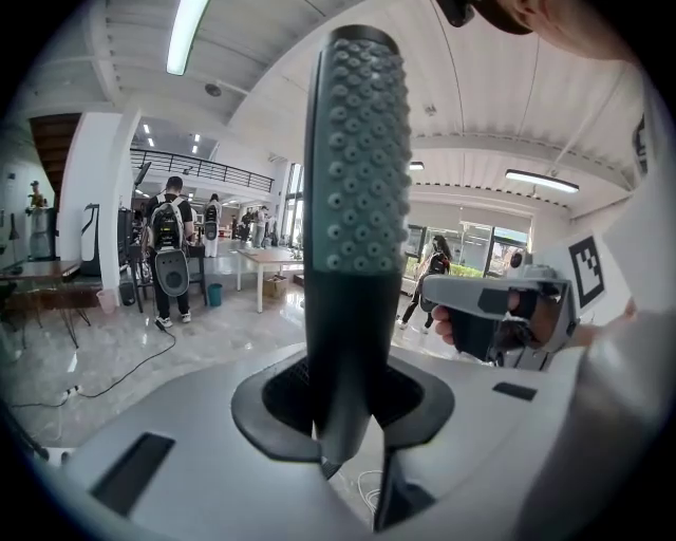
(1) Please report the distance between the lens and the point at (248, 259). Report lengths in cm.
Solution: 208.1
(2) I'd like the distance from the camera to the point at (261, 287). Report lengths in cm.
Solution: 202.5
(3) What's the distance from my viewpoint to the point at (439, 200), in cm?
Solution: 352.4
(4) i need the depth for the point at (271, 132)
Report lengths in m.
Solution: 2.164
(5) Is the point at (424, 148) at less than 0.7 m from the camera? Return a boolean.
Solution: False
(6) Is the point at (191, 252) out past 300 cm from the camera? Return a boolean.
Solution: False
